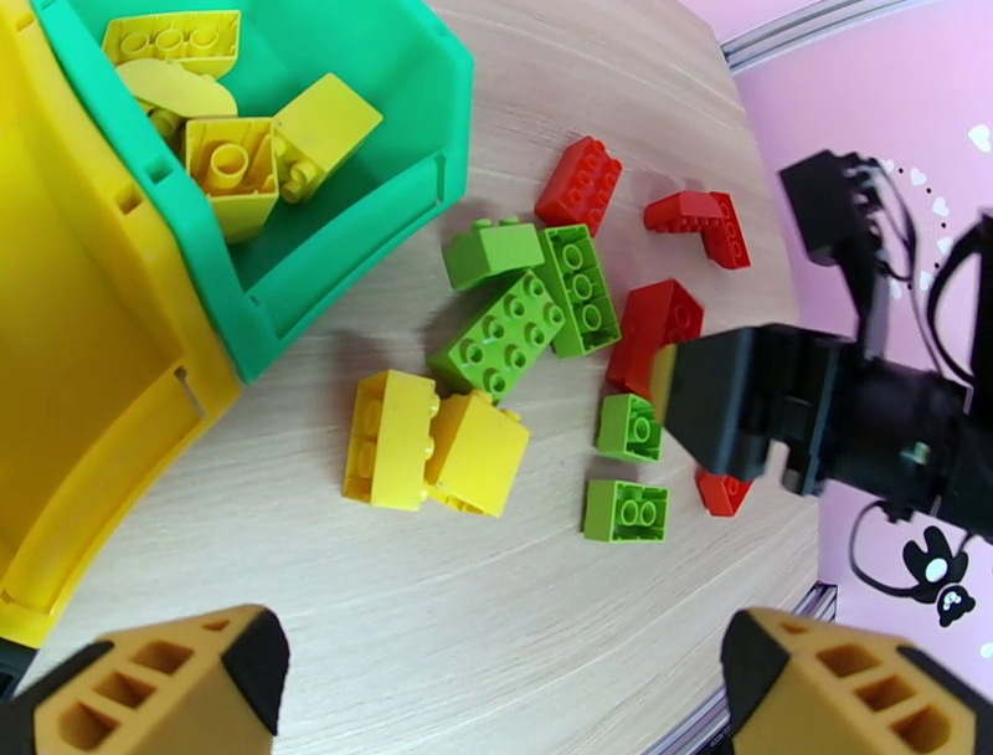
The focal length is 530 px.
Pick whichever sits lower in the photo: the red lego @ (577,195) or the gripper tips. the gripper tips
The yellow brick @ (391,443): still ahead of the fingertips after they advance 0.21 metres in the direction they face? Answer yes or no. no
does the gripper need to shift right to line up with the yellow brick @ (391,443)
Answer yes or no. no
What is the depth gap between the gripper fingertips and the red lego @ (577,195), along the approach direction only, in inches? 8.7 inches
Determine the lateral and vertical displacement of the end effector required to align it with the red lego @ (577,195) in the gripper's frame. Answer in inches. right 1.5 inches; up 2.1 inches
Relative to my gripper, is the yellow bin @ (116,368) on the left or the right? left
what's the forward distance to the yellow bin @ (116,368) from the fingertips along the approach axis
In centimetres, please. 7.5 centimetres
